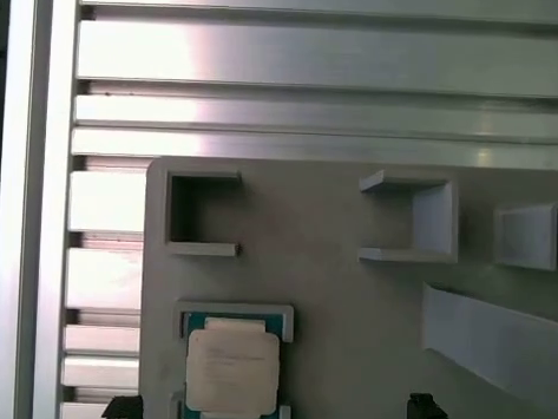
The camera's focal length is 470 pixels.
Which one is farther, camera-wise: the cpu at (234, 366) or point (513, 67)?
Point (513, 67) is the farther one.
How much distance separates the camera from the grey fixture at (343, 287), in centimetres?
Approximately 23.7 cm.
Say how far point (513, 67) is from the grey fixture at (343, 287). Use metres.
Somewhere around 0.147 m.
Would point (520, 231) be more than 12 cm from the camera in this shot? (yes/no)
yes
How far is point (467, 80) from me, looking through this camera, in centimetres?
I'd say 25.3 cm.
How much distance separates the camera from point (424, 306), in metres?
Estimated at 0.239 m.
